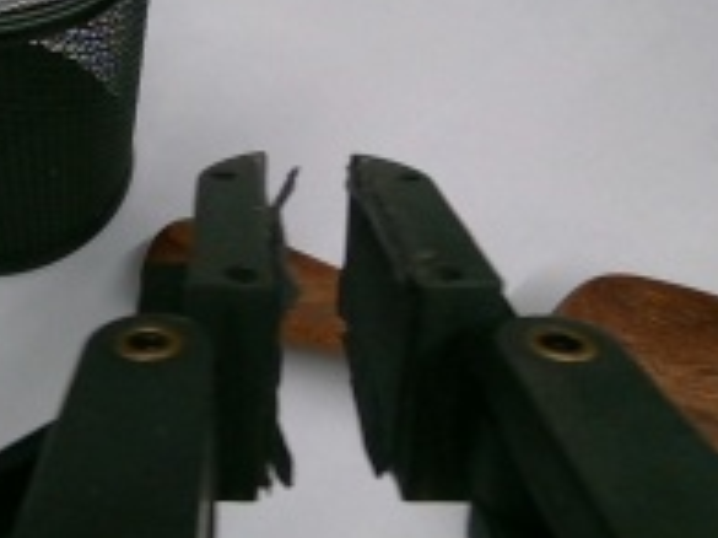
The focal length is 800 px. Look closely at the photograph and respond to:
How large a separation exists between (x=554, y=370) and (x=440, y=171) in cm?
20.7

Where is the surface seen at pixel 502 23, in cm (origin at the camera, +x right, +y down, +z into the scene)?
(5.6, -9.7, 32.2)

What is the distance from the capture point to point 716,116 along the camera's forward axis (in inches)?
13.04

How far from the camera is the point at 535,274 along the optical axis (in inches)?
10.52

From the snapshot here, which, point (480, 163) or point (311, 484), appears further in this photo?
point (480, 163)

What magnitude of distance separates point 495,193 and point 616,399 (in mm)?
212

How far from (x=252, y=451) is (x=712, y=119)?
29.6 cm

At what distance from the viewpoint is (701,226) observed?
299 mm

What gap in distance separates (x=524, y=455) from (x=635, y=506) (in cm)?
1.3

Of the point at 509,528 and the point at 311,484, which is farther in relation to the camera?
the point at 311,484

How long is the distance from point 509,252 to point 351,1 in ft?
0.374

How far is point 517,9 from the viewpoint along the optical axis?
328 millimetres

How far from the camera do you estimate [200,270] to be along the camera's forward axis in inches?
3.25

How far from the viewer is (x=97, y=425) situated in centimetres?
6.2

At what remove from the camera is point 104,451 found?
60mm

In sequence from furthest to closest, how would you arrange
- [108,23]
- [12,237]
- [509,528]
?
[12,237], [108,23], [509,528]

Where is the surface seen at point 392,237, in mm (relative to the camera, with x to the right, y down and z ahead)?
(3, -4, 94)

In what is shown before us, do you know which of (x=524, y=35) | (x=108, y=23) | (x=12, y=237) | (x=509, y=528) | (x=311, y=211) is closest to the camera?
(x=509, y=528)

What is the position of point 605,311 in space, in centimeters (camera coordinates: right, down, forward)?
(6.5, 1.1, 22.4)

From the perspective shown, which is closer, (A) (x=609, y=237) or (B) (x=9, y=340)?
(B) (x=9, y=340)

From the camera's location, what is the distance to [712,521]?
0.191ft

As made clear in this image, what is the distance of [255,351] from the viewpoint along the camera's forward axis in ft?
0.272

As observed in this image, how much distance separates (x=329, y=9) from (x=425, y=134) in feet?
0.207
